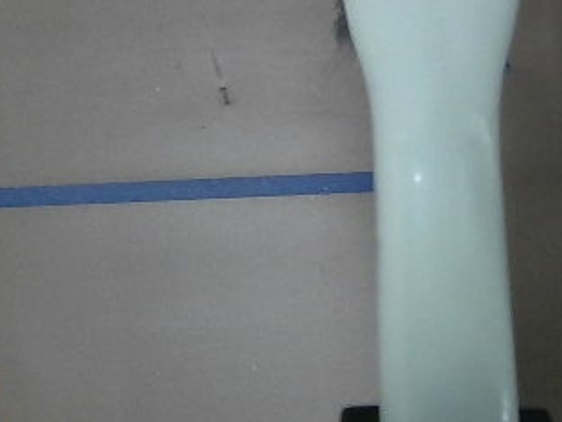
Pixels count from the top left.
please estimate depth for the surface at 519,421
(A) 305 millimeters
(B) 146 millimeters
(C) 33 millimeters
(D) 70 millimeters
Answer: (B) 146 millimeters
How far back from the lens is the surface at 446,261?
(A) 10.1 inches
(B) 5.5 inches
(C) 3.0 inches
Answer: (B) 5.5 inches
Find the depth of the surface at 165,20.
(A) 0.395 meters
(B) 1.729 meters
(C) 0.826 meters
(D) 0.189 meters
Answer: (A) 0.395 meters
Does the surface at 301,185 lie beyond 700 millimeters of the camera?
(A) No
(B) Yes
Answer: (A) No
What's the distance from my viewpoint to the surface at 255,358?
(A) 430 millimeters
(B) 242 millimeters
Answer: (A) 430 millimeters
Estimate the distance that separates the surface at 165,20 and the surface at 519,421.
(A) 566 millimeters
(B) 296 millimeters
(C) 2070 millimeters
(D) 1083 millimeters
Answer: (B) 296 millimeters
